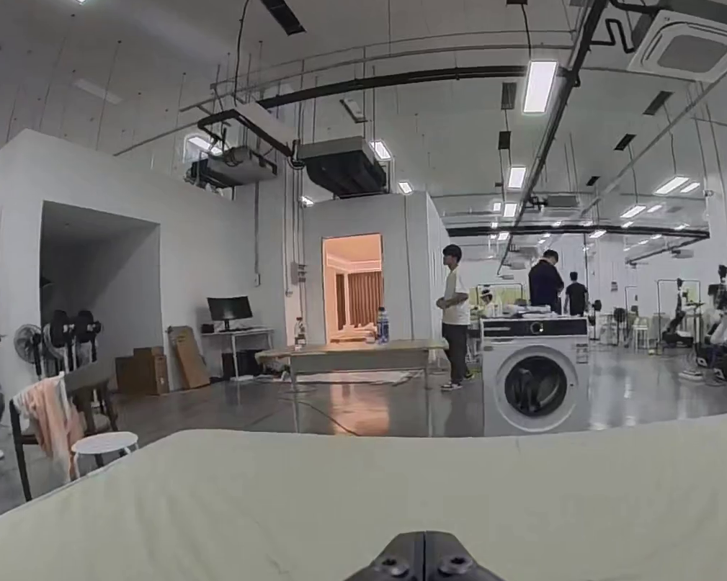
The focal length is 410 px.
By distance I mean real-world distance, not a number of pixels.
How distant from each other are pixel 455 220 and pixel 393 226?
2240 millimetres

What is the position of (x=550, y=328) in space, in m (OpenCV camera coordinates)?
(0.974, 0.181, 1.974)

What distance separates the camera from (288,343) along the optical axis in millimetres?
6864

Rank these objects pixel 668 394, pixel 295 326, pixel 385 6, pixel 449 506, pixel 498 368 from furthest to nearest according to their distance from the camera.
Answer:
pixel 295 326 → pixel 385 6 → pixel 668 394 → pixel 498 368 → pixel 449 506

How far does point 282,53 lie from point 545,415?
21.499 ft

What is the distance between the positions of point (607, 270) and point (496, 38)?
15.478ft

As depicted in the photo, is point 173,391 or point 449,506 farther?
point 173,391

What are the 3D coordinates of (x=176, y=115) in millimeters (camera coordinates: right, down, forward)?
(-3642, -3460, 7103)

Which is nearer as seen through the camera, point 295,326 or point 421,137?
point 295,326

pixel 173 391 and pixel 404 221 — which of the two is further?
pixel 404 221

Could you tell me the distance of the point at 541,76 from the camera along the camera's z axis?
3753 mm

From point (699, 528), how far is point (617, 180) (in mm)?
8967

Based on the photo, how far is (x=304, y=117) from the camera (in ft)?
23.155

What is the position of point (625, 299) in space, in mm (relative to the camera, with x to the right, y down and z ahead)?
(5020, 26, 6803)

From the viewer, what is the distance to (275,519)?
0.568 m

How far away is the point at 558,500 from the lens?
0.554m

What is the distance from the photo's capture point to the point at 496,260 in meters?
7.836

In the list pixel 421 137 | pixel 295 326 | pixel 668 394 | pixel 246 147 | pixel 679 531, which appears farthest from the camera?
pixel 421 137

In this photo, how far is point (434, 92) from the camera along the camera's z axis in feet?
23.998

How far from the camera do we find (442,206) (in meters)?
9.001

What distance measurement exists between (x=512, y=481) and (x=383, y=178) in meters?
7.019

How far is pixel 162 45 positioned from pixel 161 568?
23.210 ft

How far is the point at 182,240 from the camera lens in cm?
572.8
